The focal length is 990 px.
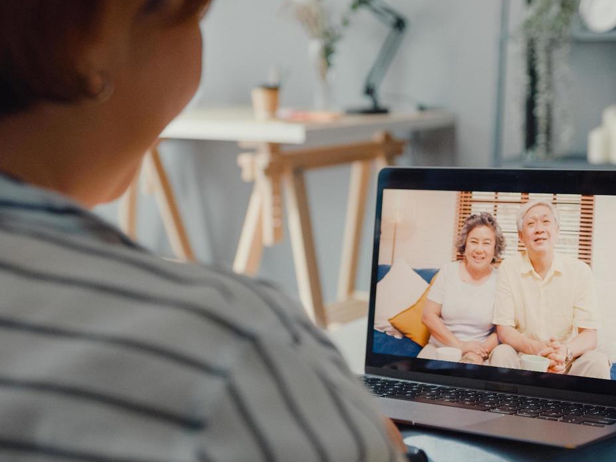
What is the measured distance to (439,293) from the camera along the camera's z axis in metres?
1.08

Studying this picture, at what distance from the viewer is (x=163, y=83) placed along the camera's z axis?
1.98 ft

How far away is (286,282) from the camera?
3737 millimetres

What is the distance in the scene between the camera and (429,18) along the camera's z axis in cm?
329

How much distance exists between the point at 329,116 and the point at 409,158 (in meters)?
0.55

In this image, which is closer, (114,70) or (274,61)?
(114,70)

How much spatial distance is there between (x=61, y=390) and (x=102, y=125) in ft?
0.67

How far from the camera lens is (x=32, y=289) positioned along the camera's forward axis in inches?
17.8

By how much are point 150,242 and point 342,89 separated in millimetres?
1068

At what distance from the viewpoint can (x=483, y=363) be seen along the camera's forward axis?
3.44 feet

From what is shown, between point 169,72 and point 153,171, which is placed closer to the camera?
point 169,72

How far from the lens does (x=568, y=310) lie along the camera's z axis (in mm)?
1009

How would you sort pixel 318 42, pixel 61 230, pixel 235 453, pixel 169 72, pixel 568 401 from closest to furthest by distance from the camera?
pixel 235 453, pixel 61 230, pixel 169 72, pixel 568 401, pixel 318 42

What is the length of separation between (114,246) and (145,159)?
10.2 feet

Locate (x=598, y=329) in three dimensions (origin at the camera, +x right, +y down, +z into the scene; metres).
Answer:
(0.30, 0.10, 0.99)

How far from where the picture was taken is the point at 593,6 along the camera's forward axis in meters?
2.86

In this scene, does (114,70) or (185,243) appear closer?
(114,70)

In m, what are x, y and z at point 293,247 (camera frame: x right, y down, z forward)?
(-0.05, 0.05, 3.25)

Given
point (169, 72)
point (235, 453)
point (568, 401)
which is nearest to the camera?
point (235, 453)

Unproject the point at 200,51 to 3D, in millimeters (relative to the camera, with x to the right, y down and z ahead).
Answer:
(-68, -114, 644)

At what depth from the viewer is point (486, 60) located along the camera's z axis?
10.5ft

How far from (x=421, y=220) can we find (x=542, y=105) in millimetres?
1875

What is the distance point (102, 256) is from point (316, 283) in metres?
2.42
